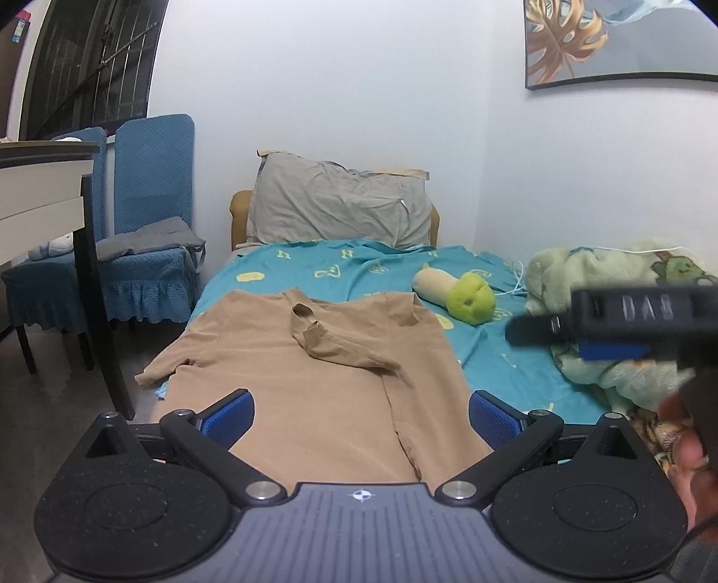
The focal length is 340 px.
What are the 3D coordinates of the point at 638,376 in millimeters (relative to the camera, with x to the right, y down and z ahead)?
(375, 88, 332)

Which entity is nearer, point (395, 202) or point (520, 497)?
point (520, 497)

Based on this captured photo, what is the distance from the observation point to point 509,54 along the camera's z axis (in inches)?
41.79

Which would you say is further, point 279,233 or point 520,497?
point 279,233

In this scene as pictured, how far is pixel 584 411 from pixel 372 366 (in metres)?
0.339

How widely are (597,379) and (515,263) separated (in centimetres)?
93.7

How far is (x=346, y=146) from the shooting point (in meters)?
1.259

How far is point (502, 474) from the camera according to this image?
6.4cm

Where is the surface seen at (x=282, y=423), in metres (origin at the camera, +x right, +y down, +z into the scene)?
(-0.087, 0.121, 0.343)

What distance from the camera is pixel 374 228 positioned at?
3.854ft

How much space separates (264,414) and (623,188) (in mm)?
1076

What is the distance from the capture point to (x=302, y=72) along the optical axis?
1097mm

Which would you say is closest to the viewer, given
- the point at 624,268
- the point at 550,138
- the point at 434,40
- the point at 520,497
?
the point at 520,497

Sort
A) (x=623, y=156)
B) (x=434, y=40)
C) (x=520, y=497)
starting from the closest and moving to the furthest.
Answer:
(x=520, y=497), (x=623, y=156), (x=434, y=40)

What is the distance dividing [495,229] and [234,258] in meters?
1.097

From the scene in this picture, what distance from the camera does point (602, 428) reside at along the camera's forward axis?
75 mm

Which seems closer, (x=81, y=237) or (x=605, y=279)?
(x=605, y=279)

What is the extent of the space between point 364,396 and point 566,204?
3.381 feet

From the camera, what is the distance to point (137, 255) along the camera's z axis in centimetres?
85.3

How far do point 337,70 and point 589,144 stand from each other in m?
1.016

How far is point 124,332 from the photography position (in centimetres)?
121.8

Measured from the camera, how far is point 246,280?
0.766 m

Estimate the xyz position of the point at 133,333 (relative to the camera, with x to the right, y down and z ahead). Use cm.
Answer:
(-101.0, 9.5, 122.1)
